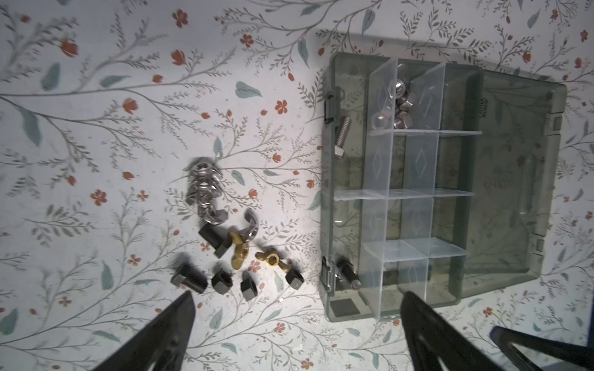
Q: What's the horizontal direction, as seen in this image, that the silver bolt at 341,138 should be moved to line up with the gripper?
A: left
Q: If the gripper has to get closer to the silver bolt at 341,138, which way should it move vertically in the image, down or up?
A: up
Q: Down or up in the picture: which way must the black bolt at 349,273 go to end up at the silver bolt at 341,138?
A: up
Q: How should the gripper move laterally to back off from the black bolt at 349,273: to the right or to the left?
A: left
